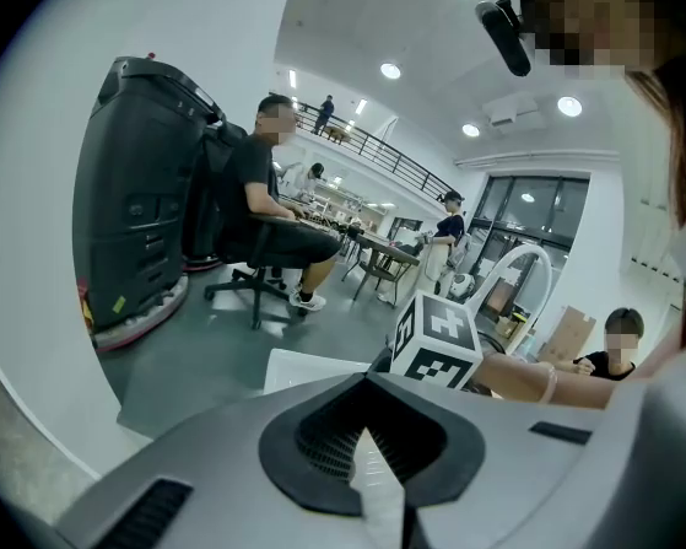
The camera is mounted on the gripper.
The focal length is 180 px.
nearest to cam (the point at (371, 350)|the point at (504, 302)) ... the point at (371, 350)
proximity winner the point at (365, 269) vs the point at (520, 215) ... the point at (365, 269)
the point at (450, 141) camera distance ... 4.56 m
line length the point at (520, 215) to the point at (371, 350) ... 5.50 m
the point at (444, 242) depth from viewpoint ... 1.76 m
